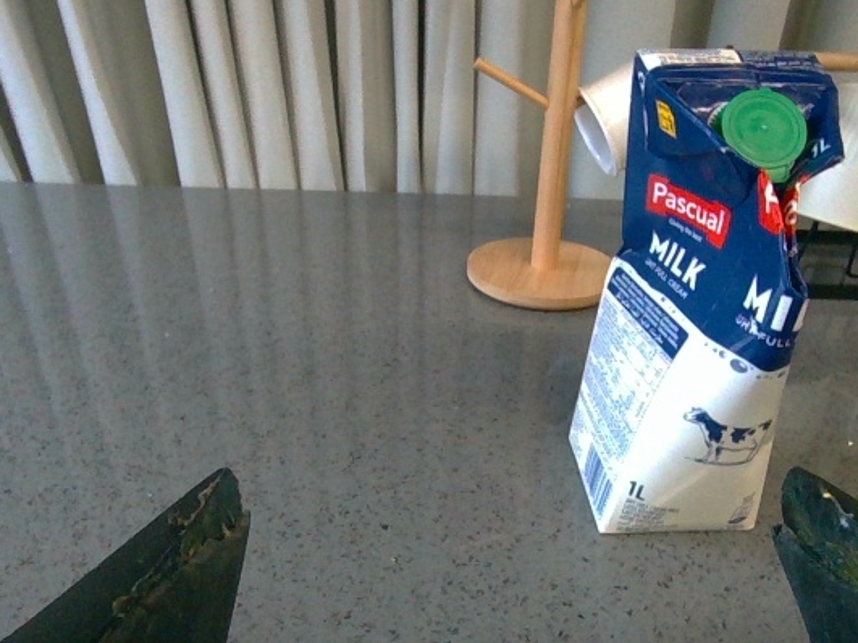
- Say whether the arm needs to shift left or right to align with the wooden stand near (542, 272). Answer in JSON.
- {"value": "right"}
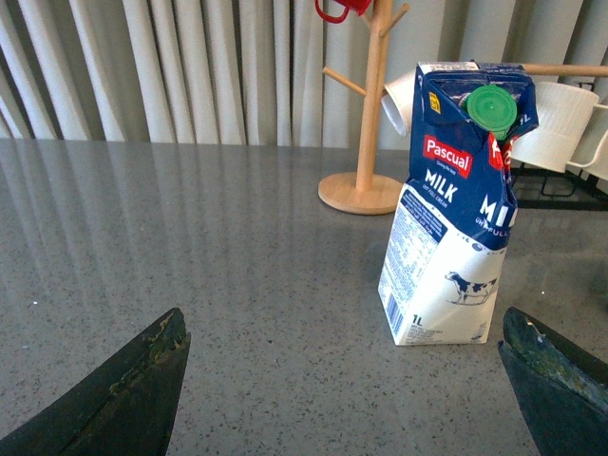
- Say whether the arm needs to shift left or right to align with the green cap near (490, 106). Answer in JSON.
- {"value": "right"}
